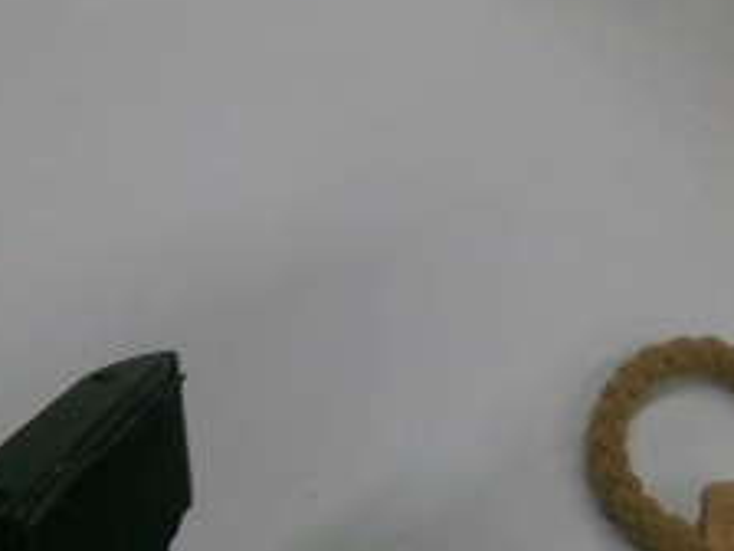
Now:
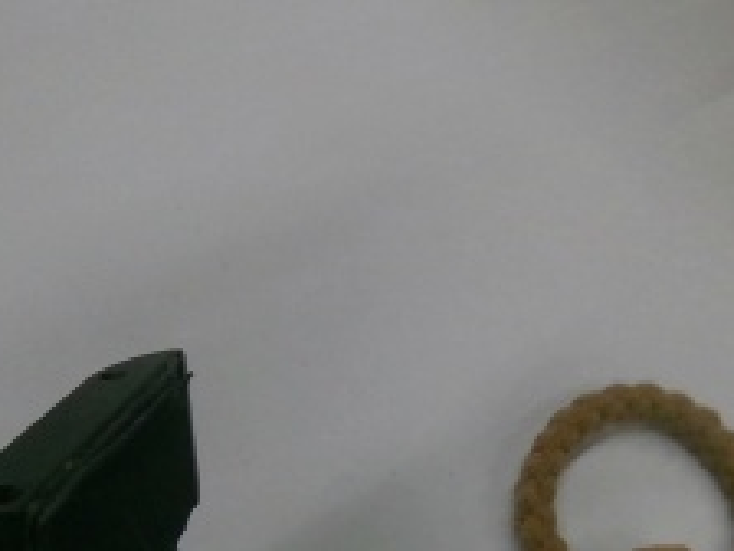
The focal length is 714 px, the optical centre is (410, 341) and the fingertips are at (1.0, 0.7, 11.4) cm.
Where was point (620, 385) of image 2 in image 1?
[685, 338]
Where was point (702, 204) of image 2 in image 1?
out of view
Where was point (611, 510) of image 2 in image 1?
[682, 451]
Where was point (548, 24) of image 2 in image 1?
[587, 23]
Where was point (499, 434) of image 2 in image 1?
[564, 389]
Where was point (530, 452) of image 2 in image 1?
[599, 398]
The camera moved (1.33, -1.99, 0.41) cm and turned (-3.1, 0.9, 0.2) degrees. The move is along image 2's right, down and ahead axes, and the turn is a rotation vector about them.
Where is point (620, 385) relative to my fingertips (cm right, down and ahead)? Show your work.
In image 1: (685, 338)
Lens distortion: small
Corrected for the turn = (685, 338) rotated by (3.1, -0.9, -0.2) degrees = (673, 299)
Shift in y = 299 - 385 = -86 px
Pixels from centre = 299 - 341 = -42 px
Depth = (focal length × move down - pixels from centre × move ahead) / shift = (714 × (-1.99) - (-42) × 0.41) / (-86) = (-1420.86 - (-17.22)) / (-86) = -1403.64 / (-86) = 16.3 cm
Right of the camera = (x - centre x) × depth / focal length = (620 - 410) × 16.3 / 714 = 4.8 cm
Down from the camera = (y - centre y) × depth / focal length = (385 - 341) × 16.3 / 714 = 1.0 cm
From the fingertips = (right, down, depth) - fingertips = (4.8, 1.0, 16.3) - (1.0, 0.7, 11.4) = (3.8, 0.3, 4.9) cm
Is that point where the fingertips would close? no
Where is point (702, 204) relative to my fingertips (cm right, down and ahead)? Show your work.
In image 1: out of view, so can't triangulate
Depth by eye ≈ 20.8 cm
Right of the camera = (x - centre x) × depth / focal length = (702 - 410) × 20.8 / 714 = 8.5 cm
Down from the camera = (y - centre y) × depth / focal length = (204 - 341) × 20.8 / 714 = -4.0 cm
From the fingertips = (right, down, depth) - fingertips = (8.5, -4.0, 20.8) - (1.0, 0.7, 11.4) = (7.5, -4.7, 9.4) cm
Is that point where the fingertips would close? no
